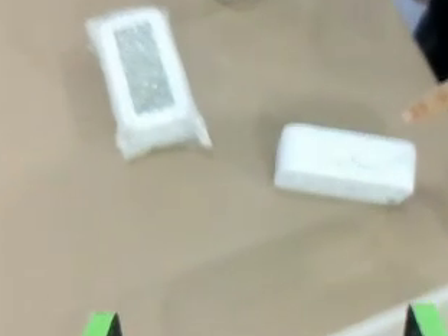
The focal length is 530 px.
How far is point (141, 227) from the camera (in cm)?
52.2
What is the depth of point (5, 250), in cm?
50.2
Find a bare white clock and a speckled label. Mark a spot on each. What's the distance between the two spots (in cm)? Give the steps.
Bare white clock: pixel (347, 163), depth ~ 48.7 cm
Speckled label: pixel (144, 78), depth ~ 51.5 cm
Offset across the image ~ 21.5 cm
Depth offset = 51.5 - 48.7 = 2.8 cm
Distance = sqrt(offset across the image**2 + depth offset**2) = sqrt(21.5**2 + 2.8**2) = 21.7 cm
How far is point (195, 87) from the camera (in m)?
0.579
